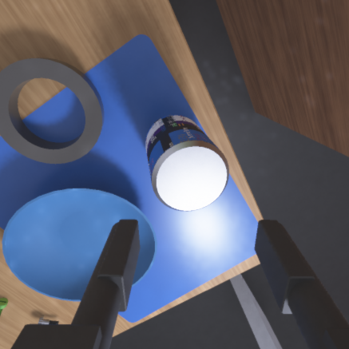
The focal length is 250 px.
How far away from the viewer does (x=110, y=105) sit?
0.290m

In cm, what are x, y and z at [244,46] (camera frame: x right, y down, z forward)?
(22.4, -41.3, 79.2)

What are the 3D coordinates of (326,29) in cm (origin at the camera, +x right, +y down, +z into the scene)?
(27.4, -26.3, 44.4)

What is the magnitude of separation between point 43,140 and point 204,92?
203 mm

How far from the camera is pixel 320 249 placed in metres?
1.450

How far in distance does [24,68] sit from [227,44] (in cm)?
80.3

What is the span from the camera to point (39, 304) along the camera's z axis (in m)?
0.414

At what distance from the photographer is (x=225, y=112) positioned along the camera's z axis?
3.228 feet

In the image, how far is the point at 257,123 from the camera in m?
1.028

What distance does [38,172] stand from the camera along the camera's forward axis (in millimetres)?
312

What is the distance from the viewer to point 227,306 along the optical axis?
5.078 feet

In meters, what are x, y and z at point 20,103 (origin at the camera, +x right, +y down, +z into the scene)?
(-0.173, -0.080, 0.274)

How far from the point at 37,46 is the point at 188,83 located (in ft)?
0.542

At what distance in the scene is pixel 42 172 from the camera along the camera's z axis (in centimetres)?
31.2

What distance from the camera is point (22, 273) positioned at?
33.1 centimetres
